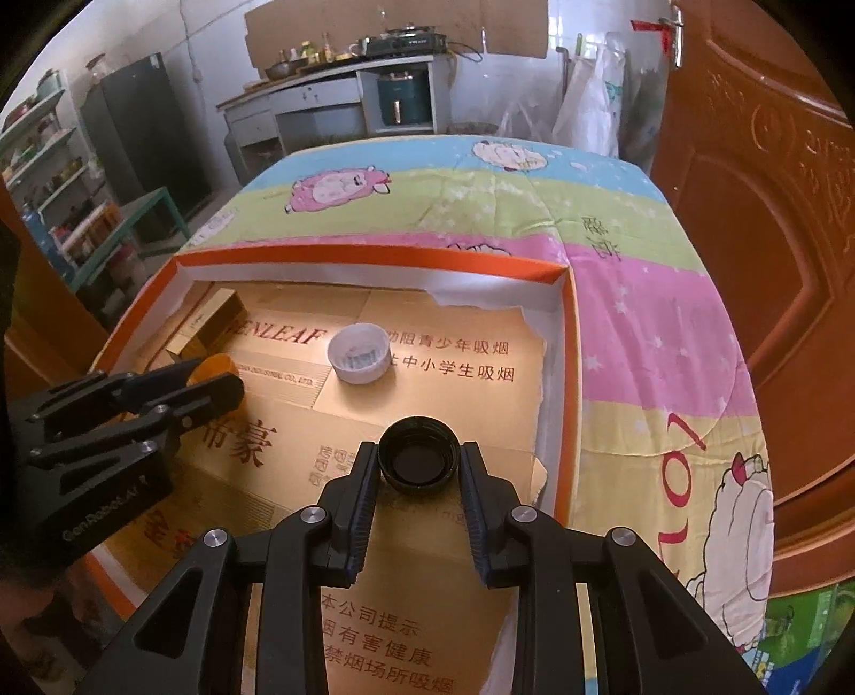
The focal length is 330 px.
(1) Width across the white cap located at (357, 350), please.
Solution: 2.9cm.
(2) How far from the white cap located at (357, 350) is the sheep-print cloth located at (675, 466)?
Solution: 16.7cm.
